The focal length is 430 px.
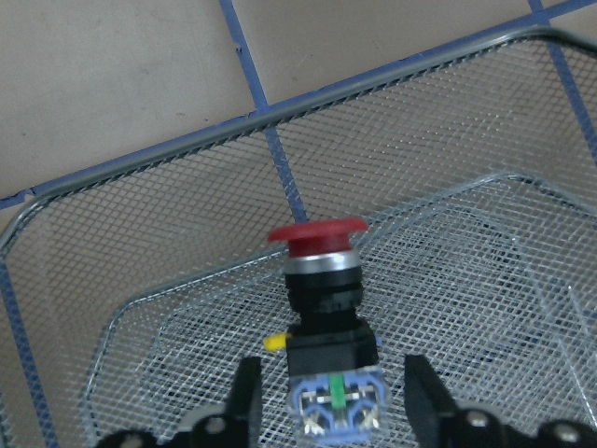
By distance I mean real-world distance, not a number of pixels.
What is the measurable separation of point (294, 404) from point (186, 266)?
0.577 feet

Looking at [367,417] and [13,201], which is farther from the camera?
[13,201]

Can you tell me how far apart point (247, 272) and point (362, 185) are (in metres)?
0.113

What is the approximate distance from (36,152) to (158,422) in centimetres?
23.4

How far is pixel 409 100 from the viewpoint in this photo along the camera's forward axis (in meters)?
0.348

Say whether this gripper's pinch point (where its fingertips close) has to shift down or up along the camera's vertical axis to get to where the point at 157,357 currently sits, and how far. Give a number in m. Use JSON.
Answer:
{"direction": "down", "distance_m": 0.044}

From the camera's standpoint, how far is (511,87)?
34.8 cm

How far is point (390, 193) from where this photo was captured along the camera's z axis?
341mm

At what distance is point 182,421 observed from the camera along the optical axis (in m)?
0.118

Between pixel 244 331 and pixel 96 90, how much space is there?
0.230 metres

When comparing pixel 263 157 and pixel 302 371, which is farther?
pixel 263 157

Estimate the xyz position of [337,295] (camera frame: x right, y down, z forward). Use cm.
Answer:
(1.7, 3.3, 20.2)

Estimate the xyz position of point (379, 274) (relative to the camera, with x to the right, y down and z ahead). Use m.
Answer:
(0.058, 0.037, 0.318)

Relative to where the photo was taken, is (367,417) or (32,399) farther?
(32,399)

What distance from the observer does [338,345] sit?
0.644 ft

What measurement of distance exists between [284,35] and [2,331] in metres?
0.327

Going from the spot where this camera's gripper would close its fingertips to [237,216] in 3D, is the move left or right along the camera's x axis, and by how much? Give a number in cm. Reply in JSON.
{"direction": "left", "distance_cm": 6.2}

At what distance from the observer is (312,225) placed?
0.697 feet

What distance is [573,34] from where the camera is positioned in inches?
6.93

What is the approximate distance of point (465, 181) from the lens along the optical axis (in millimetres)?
341

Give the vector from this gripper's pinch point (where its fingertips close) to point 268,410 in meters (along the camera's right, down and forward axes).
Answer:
(-0.034, 0.070, 0.136)

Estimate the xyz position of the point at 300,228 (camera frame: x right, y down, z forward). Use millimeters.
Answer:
(0, 2, 214)

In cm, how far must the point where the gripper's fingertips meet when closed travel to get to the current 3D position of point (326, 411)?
4.0

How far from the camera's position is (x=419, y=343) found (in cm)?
30.8

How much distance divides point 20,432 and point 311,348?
0.279 meters
